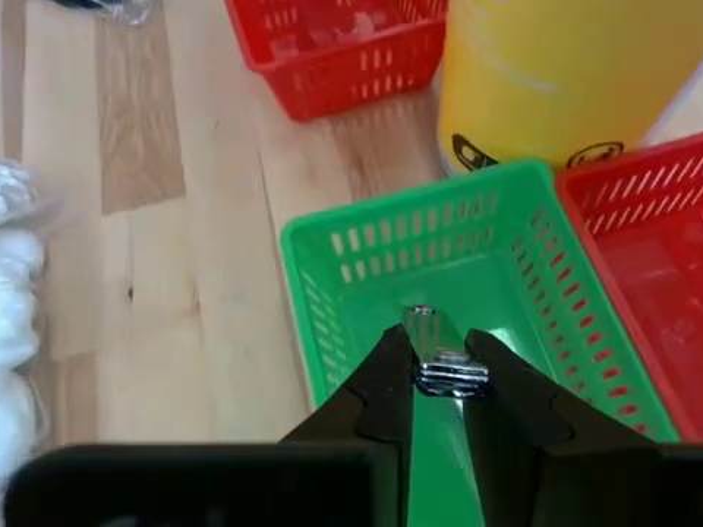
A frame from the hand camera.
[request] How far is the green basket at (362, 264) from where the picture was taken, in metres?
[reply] 0.219 m
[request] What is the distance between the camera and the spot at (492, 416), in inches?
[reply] 3.0 in
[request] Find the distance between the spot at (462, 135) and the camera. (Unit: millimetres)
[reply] 216 mm
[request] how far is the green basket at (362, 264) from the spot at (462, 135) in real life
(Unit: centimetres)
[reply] 7.5 cm
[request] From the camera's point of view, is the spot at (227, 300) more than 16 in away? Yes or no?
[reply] No
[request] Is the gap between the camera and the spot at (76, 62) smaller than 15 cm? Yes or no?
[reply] No
